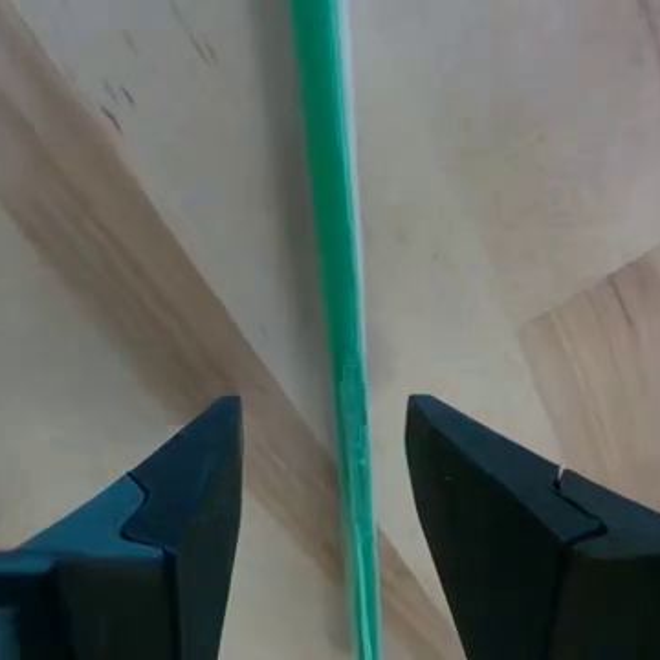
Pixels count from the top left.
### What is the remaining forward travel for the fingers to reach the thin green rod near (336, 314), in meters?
The thin green rod near (336, 314) is 0.007m ahead.

